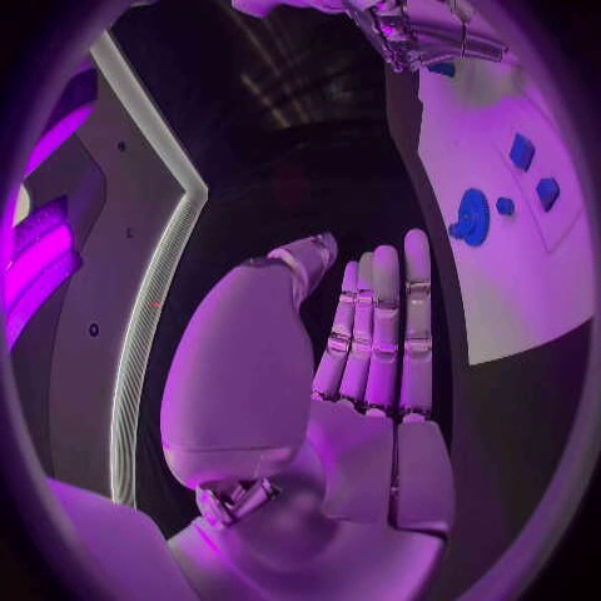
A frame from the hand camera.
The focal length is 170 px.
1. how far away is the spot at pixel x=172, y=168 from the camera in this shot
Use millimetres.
1127
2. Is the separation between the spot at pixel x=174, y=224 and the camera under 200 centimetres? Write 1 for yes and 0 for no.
1
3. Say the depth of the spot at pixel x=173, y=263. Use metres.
1.193
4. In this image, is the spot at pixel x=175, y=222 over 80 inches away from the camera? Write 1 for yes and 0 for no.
0
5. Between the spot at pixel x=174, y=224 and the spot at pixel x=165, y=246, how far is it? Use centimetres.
18.0
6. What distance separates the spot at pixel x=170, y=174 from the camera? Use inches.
44.6
